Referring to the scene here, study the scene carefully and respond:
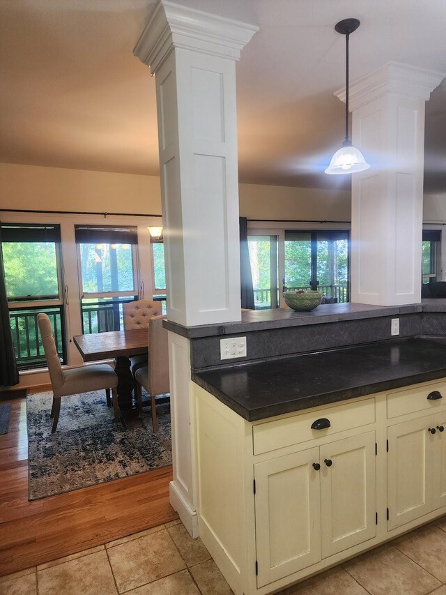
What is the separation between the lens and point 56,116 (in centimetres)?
304

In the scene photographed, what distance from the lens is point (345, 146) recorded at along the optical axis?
82.3 inches

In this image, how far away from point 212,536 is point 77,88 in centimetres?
280

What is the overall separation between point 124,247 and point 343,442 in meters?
4.08

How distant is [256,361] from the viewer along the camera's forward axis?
2045 mm

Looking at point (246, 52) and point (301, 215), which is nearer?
point (246, 52)

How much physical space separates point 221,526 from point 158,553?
0.44 metres

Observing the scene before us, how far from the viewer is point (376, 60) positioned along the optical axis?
7.39ft

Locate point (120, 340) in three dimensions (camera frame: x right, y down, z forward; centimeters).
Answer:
(-99, 41, 367)

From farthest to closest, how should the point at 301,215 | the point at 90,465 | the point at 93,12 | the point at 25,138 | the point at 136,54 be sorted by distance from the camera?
the point at 301,215, the point at 25,138, the point at 90,465, the point at 136,54, the point at 93,12

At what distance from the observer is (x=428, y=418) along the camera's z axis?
188 cm

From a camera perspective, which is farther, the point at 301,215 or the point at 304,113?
the point at 301,215

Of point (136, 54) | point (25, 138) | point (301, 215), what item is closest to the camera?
point (136, 54)

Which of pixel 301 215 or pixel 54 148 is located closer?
pixel 54 148

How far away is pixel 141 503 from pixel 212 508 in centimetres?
74

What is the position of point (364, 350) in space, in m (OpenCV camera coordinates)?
(0.84, 0.32, 2.28)

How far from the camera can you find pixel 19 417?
378 cm

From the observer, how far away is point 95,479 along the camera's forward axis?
2.61 metres

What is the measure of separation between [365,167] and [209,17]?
1.09 m

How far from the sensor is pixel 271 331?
6.82ft

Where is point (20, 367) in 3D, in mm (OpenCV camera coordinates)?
(-2480, 854, 4691)

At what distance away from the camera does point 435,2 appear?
1778mm

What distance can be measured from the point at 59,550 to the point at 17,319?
332cm
